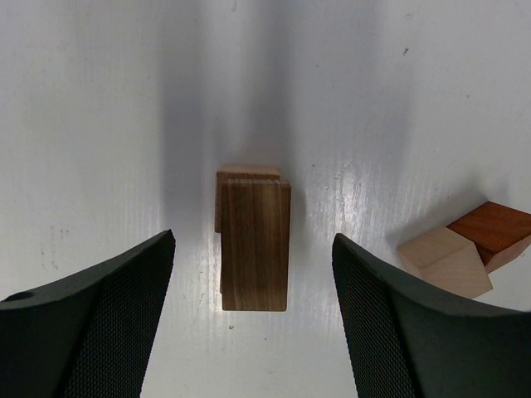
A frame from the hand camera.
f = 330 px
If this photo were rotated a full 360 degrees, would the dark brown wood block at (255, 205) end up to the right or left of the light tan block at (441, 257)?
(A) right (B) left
(B) left
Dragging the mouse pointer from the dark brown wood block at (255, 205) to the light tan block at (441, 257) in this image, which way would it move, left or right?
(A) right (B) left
(A) right
